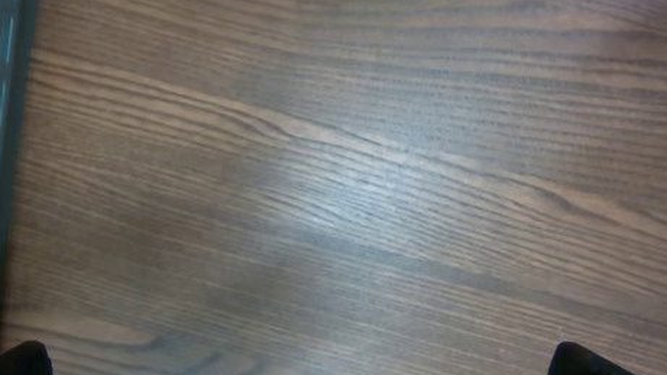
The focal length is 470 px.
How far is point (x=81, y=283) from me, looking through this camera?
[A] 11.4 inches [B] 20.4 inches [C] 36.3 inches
[A] 11.4 inches
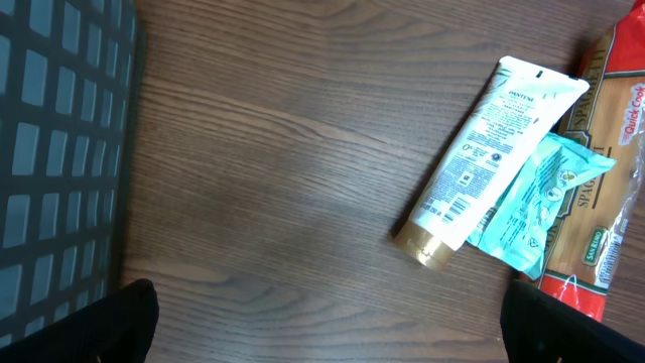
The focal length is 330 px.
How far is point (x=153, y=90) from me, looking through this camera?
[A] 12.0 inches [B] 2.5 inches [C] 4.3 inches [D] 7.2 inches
[A] 12.0 inches
